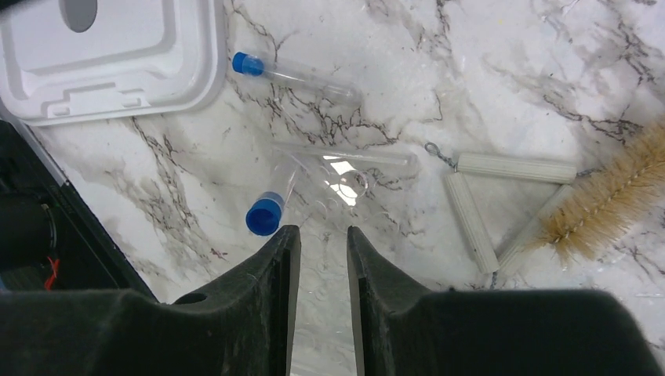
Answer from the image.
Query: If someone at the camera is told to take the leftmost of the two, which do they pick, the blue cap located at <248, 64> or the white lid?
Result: the white lid
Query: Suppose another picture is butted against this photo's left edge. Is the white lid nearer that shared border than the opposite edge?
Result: yes
